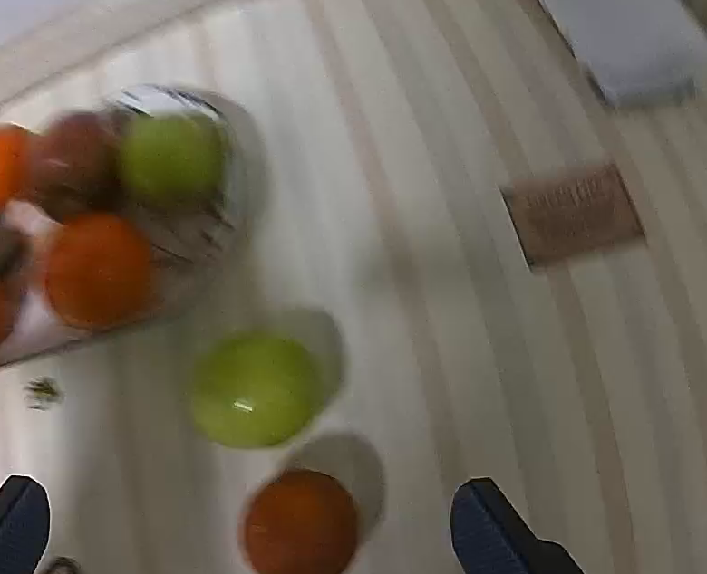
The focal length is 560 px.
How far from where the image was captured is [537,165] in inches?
11.67

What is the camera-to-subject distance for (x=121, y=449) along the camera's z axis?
11.03 inches

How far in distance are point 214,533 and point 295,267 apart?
14.7 centimetres

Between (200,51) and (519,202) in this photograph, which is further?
(200,51)

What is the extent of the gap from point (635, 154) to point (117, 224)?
288mm

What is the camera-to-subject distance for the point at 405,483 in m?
0.259

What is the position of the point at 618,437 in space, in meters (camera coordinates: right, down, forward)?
(0.136, 0.071, 0.252)

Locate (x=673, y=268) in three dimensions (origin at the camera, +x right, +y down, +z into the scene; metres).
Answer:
(0.176, -0.013, 0.272)

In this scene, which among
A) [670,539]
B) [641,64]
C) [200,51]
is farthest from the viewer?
[200,51]

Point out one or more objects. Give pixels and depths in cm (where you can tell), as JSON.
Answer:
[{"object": "loose orange", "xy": [300, 529], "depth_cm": 21.6}, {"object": "glass fruit bowl", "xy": [230, 224]}, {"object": "small brown card", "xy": [575, 215], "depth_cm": 28.6}, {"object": "loose green apple", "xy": [255, 388], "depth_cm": 23.7}]

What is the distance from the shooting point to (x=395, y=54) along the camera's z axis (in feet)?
1.074

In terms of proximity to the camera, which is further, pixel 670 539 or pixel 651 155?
pixel 651 155

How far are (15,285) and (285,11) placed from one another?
25.6 cm

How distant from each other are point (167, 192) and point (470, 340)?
169mm

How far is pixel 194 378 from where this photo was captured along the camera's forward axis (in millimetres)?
249

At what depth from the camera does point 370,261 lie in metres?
0.293

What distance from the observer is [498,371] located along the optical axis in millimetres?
269

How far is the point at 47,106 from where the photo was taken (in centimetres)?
35.9
